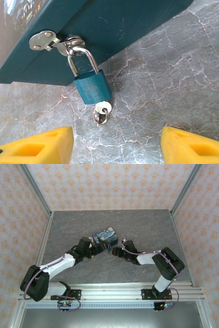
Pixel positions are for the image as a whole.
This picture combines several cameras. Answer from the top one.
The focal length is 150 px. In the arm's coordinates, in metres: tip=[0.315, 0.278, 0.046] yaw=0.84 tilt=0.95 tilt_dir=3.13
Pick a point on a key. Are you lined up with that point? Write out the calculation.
Key: pixel (102, 108)
Where the gripper would land, going straight down: (143, 129)
Error right in the image ≈ -0.041 m
Error up in the image ≈ 0.016 m
Image right, in the arm's axes = (cos(yaw), sin(yaw)) = (cos(0.84), sin(0.84)) = (0.667, 0.745)
Image up, in the arm's axes = (-sin(yaw), cos(yaw)) = (-0.745, 0.667)
Move = error right × image right + error up × image up = -0.041 × (0.667, 0.745) + 0.016 × (-0.745, 0.667) = (-0.039, -0.020) m
Target = tip + move = (0.315, 0.278) + (-0.039, -0.020) = (0.276, 0.258) m
Length of the move = √((-0.039)² + (-0.020)²) = 0.044 m
Lined up (within 0.02 m)? 0.044 ≥ 0.02, so no
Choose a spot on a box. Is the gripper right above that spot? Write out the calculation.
Box: pixel (107, 14)
Where the gripper would land, going straight down: (143, 129)
Error right in the image ≈ 0.004 m
Error up in the image ≈ 0.072 m
Image right, in the arm's axes = (cos(yaw), sin(yaw)) = (cos(0.84), sin(0.84)) = (0.667, 0.745)
Image up, in the arm's axes = (-sin(yaw), cos(yaw)) = (-0.745, 0.667)
Move = error right × image right + error up × image up = 0.004 × (0.667, 0.745) + 0.072 × (-0.745, 0.667) = (-0.051, 0.051) m
Target = tip + move = (0.315, 0.278) + (-0.051, 0.051) = (0.264, 0.329) m
Length of the move = √((-0.051)² + 0.051²) = 0.072 m
Lined up (within 0.02 m)? 0.072 ≥ 0.02, so no
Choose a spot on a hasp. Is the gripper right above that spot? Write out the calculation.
Hasp: pixel (56, 42)
Where the gripper would land, going straight down: (143, 129)
Error right in the image ≈ -0.028 m
Error up in the image ≈ 0.058 m
Image right, in the arm's axes = (cos(yaw), sin(yaw)) = (cos(0.84), sin(0.84)) = (0.667, 0.745)
Image up, in the arm's axes = (-sin(yaw), cos(yaw)) = (-0.745, 0.667)
Move = error right × image right + error up × image up = -0.028 × (0.667, 0.745) + 0.058 × (-0.745, 0.667) = (-0.062, 0.018) m
Target = tip + move = (0.315, 0.278) + (-0.062, 0.018) = (0.253, 0.296) m
Length of the move = √((-0.062)² + 0.018²) = 0.065 m
Lined up (within 0.02 m)? 0.065 ≥ 0.02, so no
